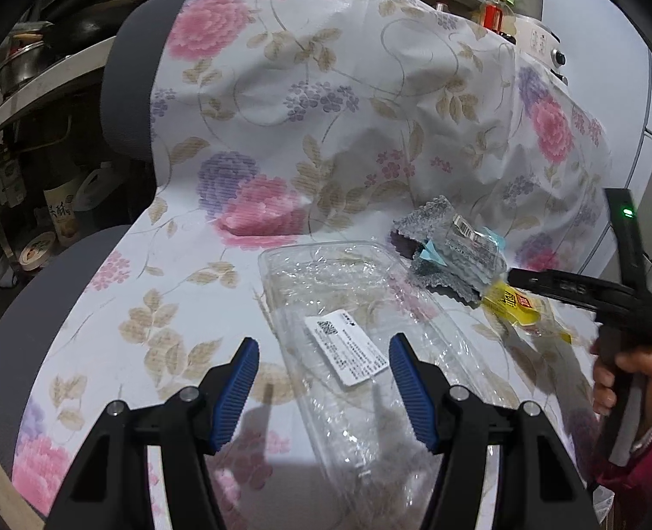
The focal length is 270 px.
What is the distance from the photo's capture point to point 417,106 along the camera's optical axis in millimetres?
240

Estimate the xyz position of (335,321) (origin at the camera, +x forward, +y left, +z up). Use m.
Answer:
(0.203, -0.007, -0.044)

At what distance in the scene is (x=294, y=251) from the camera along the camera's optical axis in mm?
281

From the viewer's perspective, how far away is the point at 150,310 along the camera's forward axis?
0.187 m

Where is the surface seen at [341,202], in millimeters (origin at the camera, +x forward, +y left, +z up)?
(304, -19, 73)

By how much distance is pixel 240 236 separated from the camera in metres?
0.296

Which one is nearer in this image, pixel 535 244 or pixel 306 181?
pixel 306 181

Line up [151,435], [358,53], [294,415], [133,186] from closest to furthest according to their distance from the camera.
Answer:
[151,435]
[294,415]
[358,53]
[133,186]

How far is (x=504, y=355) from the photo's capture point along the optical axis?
0.199 meters

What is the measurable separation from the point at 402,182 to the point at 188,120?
0.854 feet

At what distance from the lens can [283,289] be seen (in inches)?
9.09

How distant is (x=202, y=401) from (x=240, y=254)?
0.213 meters

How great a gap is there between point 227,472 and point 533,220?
48.8cm

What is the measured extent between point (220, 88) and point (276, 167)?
0.375 ft

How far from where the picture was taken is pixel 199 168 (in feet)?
0.910

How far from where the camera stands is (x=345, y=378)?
163 mm

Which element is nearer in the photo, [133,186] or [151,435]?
[151,435]
